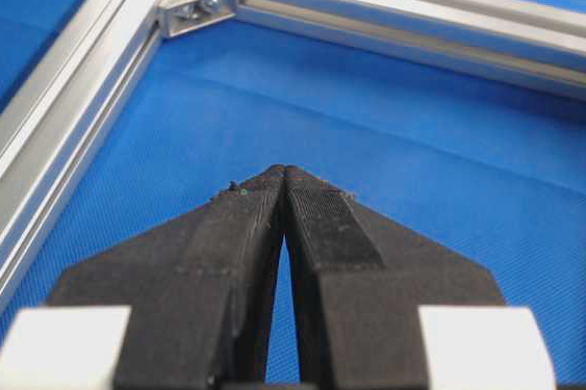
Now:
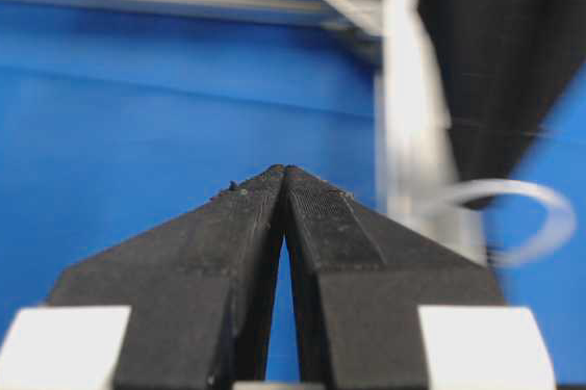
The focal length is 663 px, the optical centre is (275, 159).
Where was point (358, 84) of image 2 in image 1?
out of view
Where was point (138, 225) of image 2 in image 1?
hidden
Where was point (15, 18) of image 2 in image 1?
[264, 46]
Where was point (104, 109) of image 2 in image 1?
[359, 162]
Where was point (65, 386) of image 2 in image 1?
on the gripper
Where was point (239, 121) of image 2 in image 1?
[506, 199]
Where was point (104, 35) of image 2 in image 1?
[357, 78]
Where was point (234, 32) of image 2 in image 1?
[496, 94]
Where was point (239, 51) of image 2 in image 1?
[502, 117]
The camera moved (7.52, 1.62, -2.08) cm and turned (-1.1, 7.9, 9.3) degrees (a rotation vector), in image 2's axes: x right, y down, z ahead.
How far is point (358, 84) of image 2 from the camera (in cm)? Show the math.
In image 1: out of view, so can't triangulate
Depth ≈ 32.8 cm
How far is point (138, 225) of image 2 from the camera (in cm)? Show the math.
In image 1: hidden, so can't triangulate
Depth ≈ 26.8 cm
